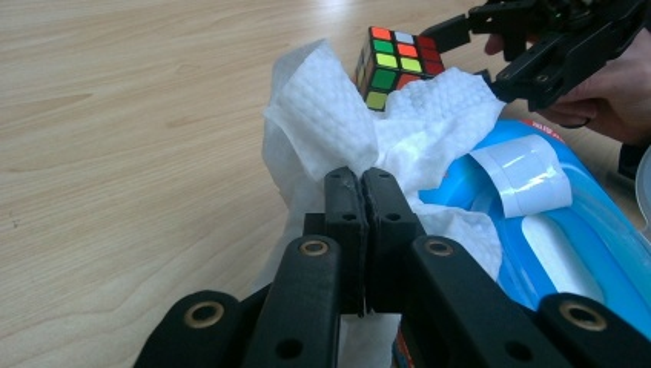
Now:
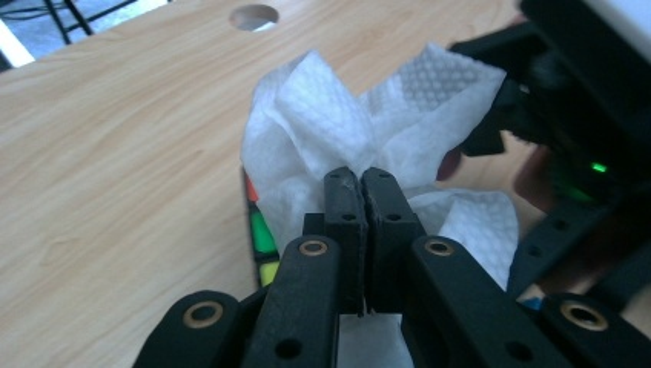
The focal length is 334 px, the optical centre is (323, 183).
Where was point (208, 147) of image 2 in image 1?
[292, 44]
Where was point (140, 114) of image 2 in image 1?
[246, 14]
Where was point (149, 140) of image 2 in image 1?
[251, 29]
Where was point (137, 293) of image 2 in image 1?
[239, 102]
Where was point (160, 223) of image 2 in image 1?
[257, 72]
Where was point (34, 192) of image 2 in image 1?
[170, 35]
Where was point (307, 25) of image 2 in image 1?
out of view
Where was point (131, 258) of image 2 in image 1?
[236, 84]
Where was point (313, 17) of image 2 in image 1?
out of view
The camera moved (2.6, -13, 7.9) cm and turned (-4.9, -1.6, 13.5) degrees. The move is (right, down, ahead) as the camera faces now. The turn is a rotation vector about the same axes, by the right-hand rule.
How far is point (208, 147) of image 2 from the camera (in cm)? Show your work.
Same point in image 1: (292, 44)
Lens distortion: small
Corrected for the turn = (292, 44) rotated by (4.9, 1.6, -13.5) degrees = (264, 21)
Shift in y = 21 − 147 = -126 px
Pixels from centre = 21 − 183 = -162 px
Depth = (focal length × move down − pixels from centre × move ahead) ÷ shift = (334 × (-13) − (-162) × 7.9) ÷ (-126) = (-4342 − (-1279.8)) ÷ (-126) = -3062.2 ÷ (-126) = 24.3 cm
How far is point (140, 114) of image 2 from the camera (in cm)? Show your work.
Same point in image 1: (246, 14)
Lens distortion: small
Corrected for the turn = (246, 14) rotated by (4.9, 1.6, -13.5) degrees = (210, 1)
Shift in y = 1 − 114 = -113 px
Pixels from centre = 1 − 183 = -182 px
Depth = (focal length × move down − pixels from centre × move ahead) ÷ shift = (334 × (-13) − (-182) × 7.9) ÷ (-113) = (-4342 − (-1437.8)) ÷ (-113) = -2904.2 ÷ (-113) = 25.7 cm
